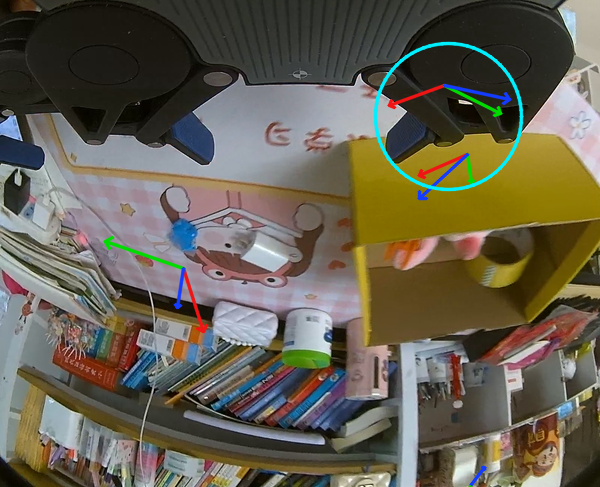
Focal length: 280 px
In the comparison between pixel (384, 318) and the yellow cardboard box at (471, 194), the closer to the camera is the yellow cardboard box at (471, 194).
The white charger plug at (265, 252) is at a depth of 34.3 centimetres.
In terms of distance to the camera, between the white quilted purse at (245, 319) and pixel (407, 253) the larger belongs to the white quilted purse at (245, 319).
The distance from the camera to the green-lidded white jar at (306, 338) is 47.2 centimetres.
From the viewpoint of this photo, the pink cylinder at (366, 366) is 46.4 centimetres away.
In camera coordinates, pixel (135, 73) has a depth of 5.2 centimetres.
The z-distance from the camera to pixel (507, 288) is 30.4 centimetres.
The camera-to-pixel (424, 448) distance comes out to 47.8 centimetres.
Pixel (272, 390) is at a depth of 55.8 centimetres.
